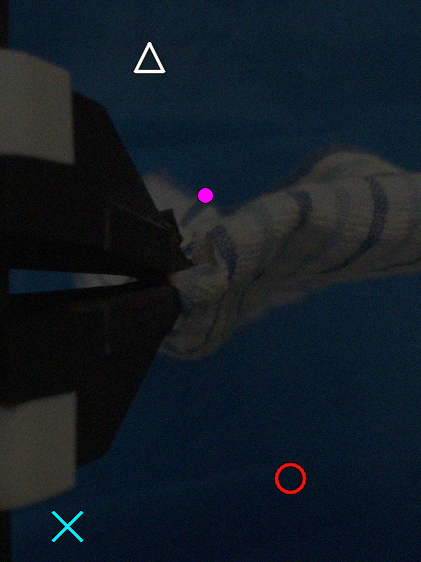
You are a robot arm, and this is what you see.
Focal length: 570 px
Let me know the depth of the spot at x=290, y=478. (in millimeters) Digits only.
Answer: 464
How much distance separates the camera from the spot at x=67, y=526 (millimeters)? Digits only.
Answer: 429
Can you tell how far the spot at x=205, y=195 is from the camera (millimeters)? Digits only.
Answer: 469
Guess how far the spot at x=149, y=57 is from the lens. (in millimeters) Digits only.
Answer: 461
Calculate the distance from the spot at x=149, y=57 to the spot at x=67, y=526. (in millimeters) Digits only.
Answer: 371
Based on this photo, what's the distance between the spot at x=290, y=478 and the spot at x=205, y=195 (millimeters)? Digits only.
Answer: 241
